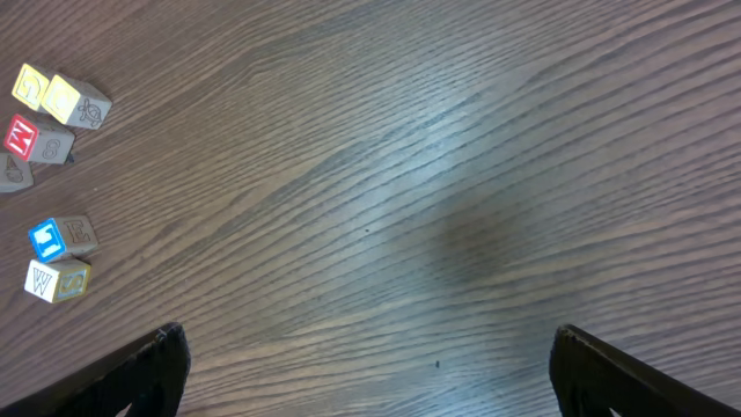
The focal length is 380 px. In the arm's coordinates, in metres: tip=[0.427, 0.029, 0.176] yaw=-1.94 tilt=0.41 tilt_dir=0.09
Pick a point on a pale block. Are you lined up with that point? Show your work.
Pale block: at (63, 238)
Spot straight below the gripper: (415, 241)
Error right in the image ≈ -0.287 m
Error up in the image ≈ -0.005 m
Image right, in the arm's axes = (cos(yaw), sin(yaw)) = (cos(-1.94), sin(-1.94)) = (-0.361, -0.933)
Image up, in the arm's axes = (-sin(yaw), cos(yaw)) = (0.933, -0.361)
Move = error right * image right + error up * image up = -0.287 * (-0.361, -0.933) + (-0.005) * (0.933, -0.361) = (0.099, 0.270) m
Goal = tip + move = (0.427, 0.029) + (0.099, 0.270) = (0.526, 0.299) m
Distance to move = sqrt(0.099^2 + 0.270^2) = 0.288 m
Lined up (within 0.02 m)? 0.288 >= 0.02, so no
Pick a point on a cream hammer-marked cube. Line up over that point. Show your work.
Cream hammer-marked cube: at (73, 102)
Spot straight below the gripper: (415, 241)
Error right in the image ≈ -0.270 m
Error up in the image ≈ 0.104 m
Image right, in the arm's axes = (cos(yaw), sin(yaw)) = (cos(-1.94), sin(-1.94)) = (-0.361, -0.933)
Image up, in the arm's axes = (-sin(yaw), cos(yaw)) = (0.933, -0.361)
Move = error right * image right + error up * image up = -0.270 * (-0.361, -0.933) + 0.104 * (0.933, -0.361) = (0.195, 0.214) m
Goal = tip + move = (0.427, 0.029) + (0.195, 0.214) = (0.622, 0.243) m
Distance to move = sqrt(0.195^2 + 0.214^2) = 0.290 m
Already lined up (within 0.02 m)? 0.290 >= 0.02, so no
